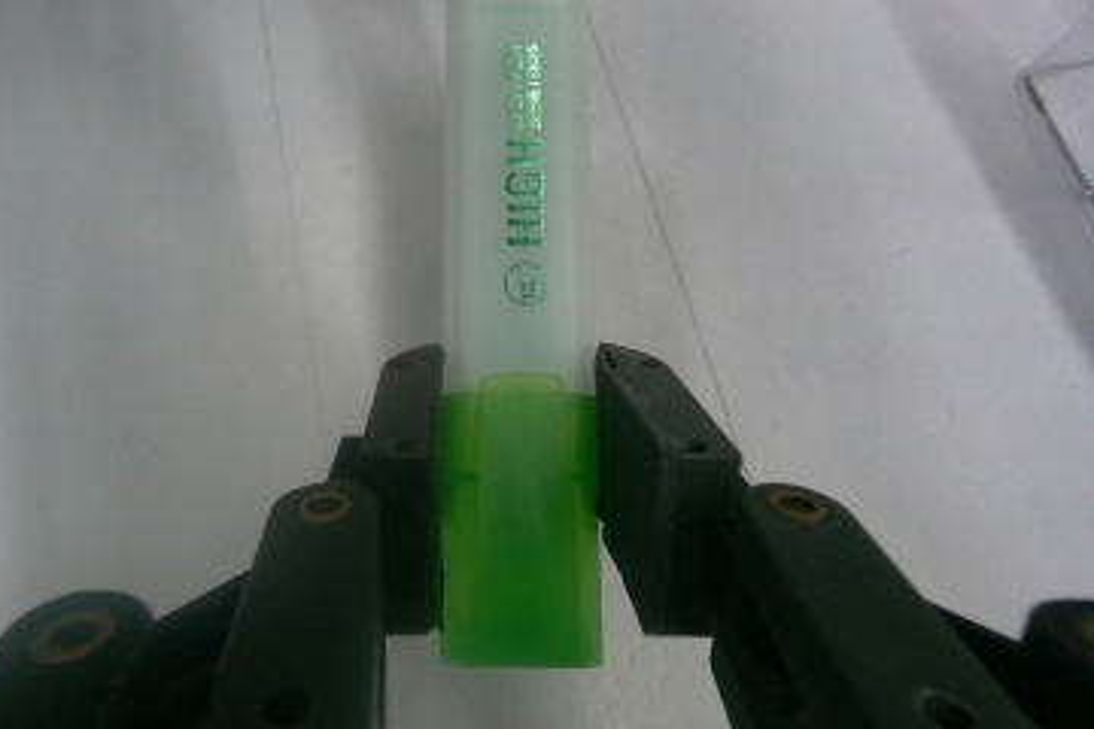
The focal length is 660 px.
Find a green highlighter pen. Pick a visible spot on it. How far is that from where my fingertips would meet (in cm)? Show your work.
Where the fingertips would meet: at (513, 402), depth ≈ 11.2 cm
Green highlighter pen: at (521, 545), depth ≈ 8.2 cm
Ahead = object depth − fingertip depth = 8.2 − 11.2 = -3.0 cm
Right of the fingertips ≈ -0.1 cm
Down from the fingertips ≈ 1.6 cm
Distance = √(ahead² + right² + down²) = √((-3.0)² + (-0.1)² + 1.6²) = 3.4 cm
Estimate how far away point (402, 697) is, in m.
0.13
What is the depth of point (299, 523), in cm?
6.6
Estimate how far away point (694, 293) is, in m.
0.16
